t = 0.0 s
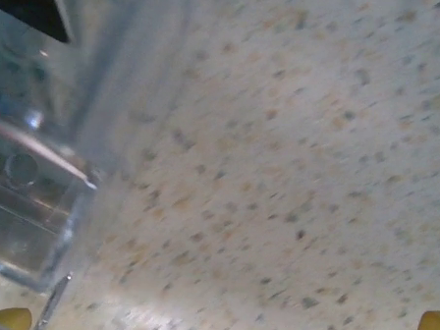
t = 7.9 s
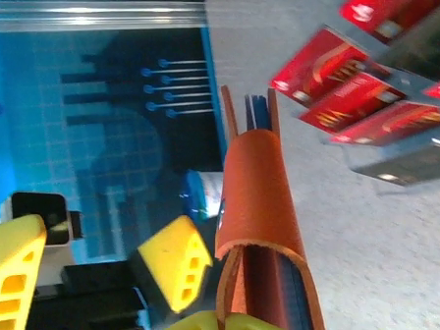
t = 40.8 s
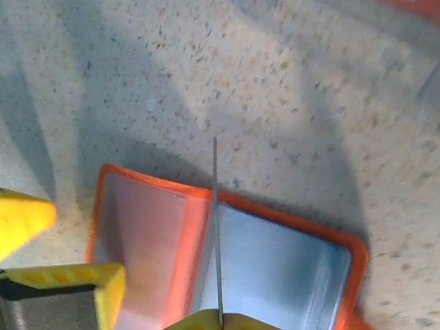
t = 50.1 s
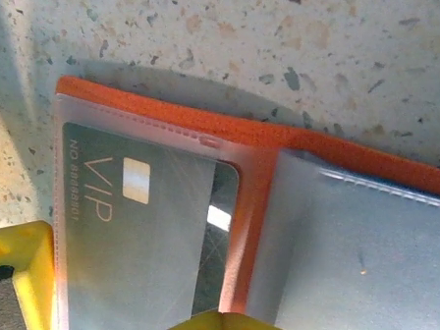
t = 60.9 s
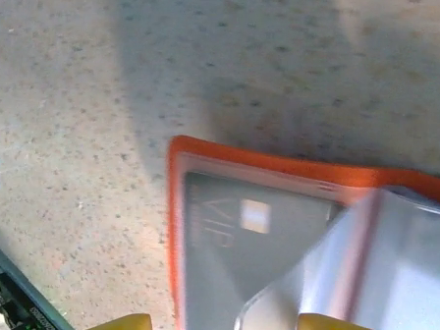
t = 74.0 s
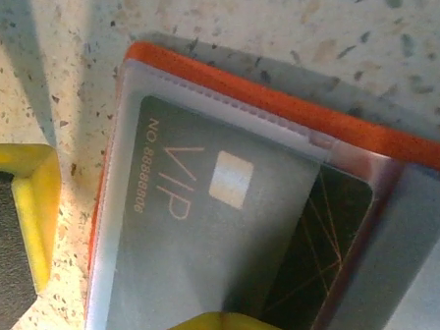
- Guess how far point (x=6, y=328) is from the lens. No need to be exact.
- 4 inches.
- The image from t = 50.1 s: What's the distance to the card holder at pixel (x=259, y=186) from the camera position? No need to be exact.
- 3 inches.
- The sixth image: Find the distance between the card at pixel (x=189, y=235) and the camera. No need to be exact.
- 4 inches.
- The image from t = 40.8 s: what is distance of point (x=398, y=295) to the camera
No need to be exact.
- 6 inches.
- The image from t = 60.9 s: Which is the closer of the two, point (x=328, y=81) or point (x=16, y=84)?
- Point (x=328, y=81).
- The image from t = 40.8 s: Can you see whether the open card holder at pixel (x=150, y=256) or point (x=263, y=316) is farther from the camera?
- The open card holder at pixel (x=150, y=256).
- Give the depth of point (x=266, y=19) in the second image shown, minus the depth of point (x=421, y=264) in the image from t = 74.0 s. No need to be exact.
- 19 inches.
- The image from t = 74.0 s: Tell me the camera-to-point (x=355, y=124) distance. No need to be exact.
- 3 inches.
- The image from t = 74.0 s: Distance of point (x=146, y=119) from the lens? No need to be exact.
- 4 inches.
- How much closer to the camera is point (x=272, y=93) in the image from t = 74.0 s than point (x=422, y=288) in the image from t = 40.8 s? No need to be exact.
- 2 inches.
